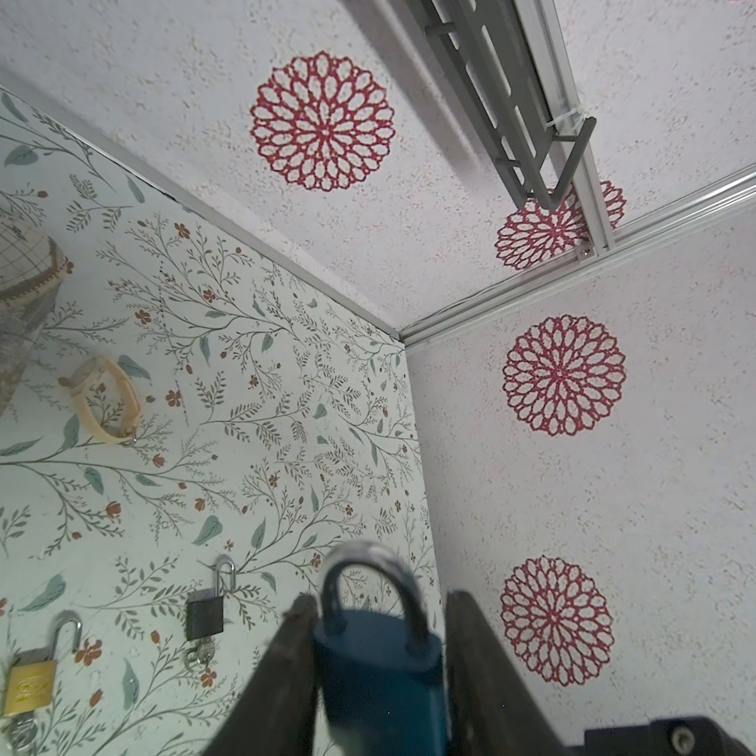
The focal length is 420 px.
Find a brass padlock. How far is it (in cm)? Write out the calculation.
Pixel: (30, 678)
Opposite edges: (12, 666), (53, 686)
Apparent size = √((53 − 12)² + (686 − 666)²) = 46 px
Actual size ≈ 2.8 cm
Distance = focal length × actual size / apparent size = 420 × 2.8 / 46 = 25.6 cm
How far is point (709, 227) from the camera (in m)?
0.669
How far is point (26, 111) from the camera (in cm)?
38.8
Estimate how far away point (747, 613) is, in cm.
54.4
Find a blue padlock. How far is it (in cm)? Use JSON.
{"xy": [379, 652], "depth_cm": 8.1}
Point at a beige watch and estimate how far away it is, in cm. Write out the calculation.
Pixel: (97, 366)
Opposite edges: (88, 361), (123, 443)
Apparent size = √((123 − 88)² + (443 − 361)²) = 89 px
Actual size ≈ 7.2 cm
Distance = focal length × actual size / apparent size = 420 × 7.2 / 89 = 34.0 cm
